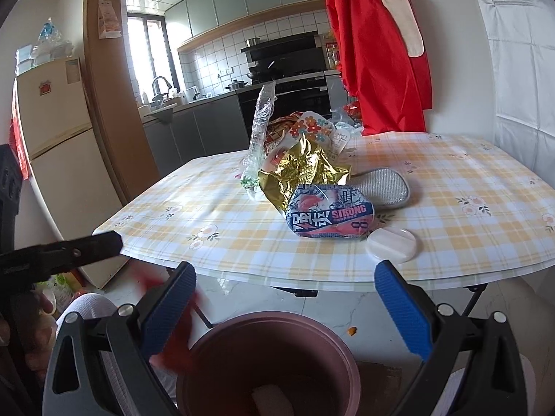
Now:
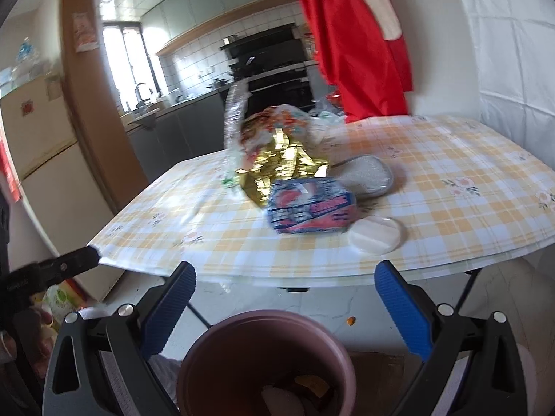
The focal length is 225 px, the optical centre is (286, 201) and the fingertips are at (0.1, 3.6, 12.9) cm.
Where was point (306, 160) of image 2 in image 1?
[328, 167]
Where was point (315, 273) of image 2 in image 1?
[333, 277]
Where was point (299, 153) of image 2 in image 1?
[322, 160]
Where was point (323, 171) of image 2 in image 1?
[343, 179]
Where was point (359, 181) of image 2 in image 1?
[378, 192]
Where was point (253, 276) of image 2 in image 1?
[270, 277]
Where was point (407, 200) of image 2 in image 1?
[423, 214]
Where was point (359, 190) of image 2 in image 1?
[377, 201]
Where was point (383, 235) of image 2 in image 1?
[400, 246]
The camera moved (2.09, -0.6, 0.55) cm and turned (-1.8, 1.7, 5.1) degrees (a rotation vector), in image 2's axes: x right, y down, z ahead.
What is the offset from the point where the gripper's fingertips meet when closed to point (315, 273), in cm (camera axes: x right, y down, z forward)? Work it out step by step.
In image 1: (333, 277)
Lens distortion: too large to triangulate
Depth ≈ 24.2 cm
Right of the camera ≈ 3.3 cm
Down from the camera ≈ 8.1 cm
Offset = (right, down, depth) − fingertips = (3.3, 8.1, 24.2) − (0.1, 3.6, 12.9) = (3.2, 4.5, 11.3) cm
Would the fingertips close on that exact spot? no
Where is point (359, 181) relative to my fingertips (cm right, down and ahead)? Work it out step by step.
In image 1: (378, 192)
Lens distortion: too large to triangulate
Depth ≈ 33.7 cm
Right of the camera ≈ 11.4 cm
Down from the camera ≈ -3.2 cm
Offset = (right, down, depth) − fingertips = (11.4, -3.2, 33.7) − (0.1, 3.6, 12.9) = (11.3, -6.8, 20.8) cm
Would the fingertips close on that exact spot? no
